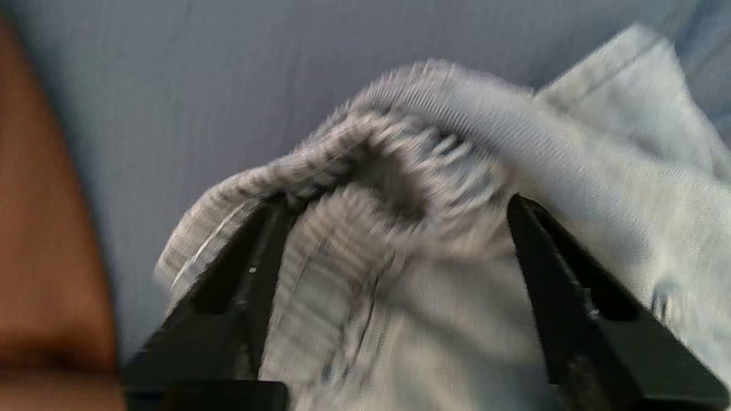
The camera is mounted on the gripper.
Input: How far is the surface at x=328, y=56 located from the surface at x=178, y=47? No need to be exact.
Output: 3 inches
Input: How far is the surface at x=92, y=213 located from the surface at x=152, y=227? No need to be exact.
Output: 1 inch
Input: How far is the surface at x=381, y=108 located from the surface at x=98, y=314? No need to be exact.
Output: 8 inches
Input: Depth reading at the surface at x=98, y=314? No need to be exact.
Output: 8 inches
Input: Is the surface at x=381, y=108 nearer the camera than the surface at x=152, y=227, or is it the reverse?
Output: the surface at x=381, y=108
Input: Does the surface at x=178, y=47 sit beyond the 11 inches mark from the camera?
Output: no
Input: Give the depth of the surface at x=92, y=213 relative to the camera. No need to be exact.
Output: 8 inches
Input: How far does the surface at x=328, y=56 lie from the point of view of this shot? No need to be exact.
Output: 8 inches
